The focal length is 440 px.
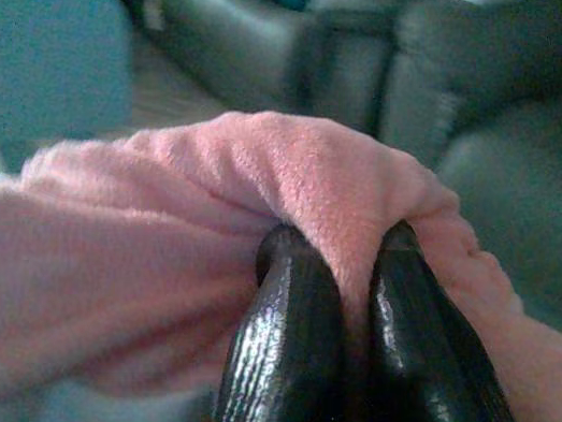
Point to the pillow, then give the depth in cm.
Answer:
(282,175), 8.9 cm

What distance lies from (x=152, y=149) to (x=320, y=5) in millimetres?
845

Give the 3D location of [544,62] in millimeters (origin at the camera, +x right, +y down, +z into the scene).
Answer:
(471, -265, 749)

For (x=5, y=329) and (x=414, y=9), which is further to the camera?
(x=414, y=9)

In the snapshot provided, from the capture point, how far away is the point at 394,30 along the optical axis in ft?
2.552

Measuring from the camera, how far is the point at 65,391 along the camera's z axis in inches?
3.14

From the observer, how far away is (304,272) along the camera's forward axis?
0.221 feet

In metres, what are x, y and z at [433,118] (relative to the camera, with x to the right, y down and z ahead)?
(0.269, -0.162, 0.751)

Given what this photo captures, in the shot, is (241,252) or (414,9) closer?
(241,252)

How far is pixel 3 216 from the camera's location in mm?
88

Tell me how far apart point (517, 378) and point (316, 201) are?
4.5cm

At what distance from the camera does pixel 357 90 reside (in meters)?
0.890

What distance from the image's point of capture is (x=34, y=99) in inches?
21.98

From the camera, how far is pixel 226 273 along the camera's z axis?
0.324ft

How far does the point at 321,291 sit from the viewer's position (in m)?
0.065

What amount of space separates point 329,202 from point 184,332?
0.134 ft

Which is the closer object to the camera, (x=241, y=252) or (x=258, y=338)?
(x=258, y=338)

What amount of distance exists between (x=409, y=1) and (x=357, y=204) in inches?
32.44
